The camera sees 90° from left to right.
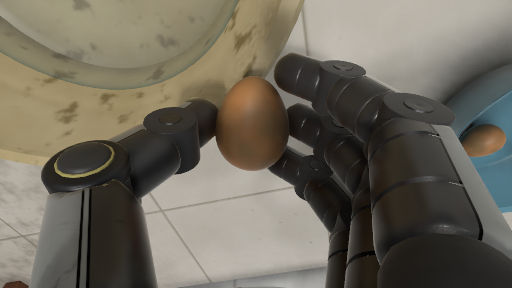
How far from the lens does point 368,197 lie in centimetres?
9.8

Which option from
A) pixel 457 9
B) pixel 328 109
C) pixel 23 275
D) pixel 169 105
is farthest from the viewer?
pixel 23 275

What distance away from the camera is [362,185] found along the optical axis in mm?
110

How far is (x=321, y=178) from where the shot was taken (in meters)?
0.147

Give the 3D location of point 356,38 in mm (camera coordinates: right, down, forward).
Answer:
(120, -126, 307)

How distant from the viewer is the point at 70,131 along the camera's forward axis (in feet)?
0.782

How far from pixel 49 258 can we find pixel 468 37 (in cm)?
42.3

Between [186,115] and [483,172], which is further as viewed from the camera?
[483,172]

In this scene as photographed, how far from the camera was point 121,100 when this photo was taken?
266 mm

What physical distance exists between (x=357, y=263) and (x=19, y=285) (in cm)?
84.9

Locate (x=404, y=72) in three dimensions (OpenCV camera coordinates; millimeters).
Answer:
(192, -93, 332)

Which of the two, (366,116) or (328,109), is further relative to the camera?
(328,109)

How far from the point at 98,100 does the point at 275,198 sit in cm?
31.7

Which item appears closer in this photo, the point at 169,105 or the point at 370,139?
the point at 370,139

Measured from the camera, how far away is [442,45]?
1.028ft

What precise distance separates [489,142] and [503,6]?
0.551 ft

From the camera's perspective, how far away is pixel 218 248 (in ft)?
1.818

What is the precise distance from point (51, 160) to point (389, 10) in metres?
0.337

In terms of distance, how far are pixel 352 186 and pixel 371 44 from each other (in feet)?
0.847

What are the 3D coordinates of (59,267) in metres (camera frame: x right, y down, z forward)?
(-0.049, 0.031, 0.064)

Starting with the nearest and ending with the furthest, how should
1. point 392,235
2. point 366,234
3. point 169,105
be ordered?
1. point 392,235
2. point 366,234
3. point 169,105

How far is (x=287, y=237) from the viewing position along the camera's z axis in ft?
1.759

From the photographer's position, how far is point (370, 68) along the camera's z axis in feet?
1.077
